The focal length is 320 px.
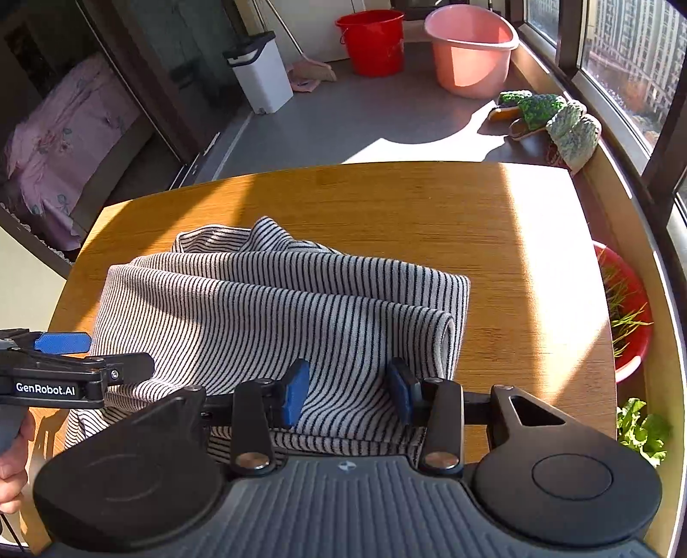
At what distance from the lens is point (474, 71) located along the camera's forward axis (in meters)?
0.942

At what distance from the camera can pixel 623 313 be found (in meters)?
0.483

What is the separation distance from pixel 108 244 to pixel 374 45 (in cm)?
136.3

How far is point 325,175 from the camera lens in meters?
0.264

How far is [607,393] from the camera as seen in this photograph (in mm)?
137

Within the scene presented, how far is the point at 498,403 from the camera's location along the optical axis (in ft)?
0.256

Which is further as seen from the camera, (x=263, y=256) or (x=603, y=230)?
(x=603, y=230)

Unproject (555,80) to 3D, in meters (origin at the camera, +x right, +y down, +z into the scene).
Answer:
(0.723, -0.739, 0.759)

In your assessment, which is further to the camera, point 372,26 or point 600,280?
point 372,26

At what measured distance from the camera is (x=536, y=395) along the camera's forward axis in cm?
15.1

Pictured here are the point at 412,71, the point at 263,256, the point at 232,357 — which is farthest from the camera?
the point at 412,71

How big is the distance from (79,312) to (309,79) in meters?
1.534

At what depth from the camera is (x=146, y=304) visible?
0.590 ft

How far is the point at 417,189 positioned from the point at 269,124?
126.2 cm

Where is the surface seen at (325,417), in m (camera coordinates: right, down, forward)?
(-0.010, 0.055, 0.135)

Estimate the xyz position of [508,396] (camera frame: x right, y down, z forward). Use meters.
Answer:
(0.045, 0.029, 0.079)

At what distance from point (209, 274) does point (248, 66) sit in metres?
1.330

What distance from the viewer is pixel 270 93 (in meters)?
1.212

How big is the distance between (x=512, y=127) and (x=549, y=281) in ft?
3.284

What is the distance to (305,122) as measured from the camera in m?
1.178

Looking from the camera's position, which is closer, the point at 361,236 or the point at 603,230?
the point at 361,236

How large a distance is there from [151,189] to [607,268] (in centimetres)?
163.0

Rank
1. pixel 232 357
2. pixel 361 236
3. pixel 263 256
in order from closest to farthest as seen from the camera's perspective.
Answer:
pixel 232 357
pixel 263 256
pixel 361 236
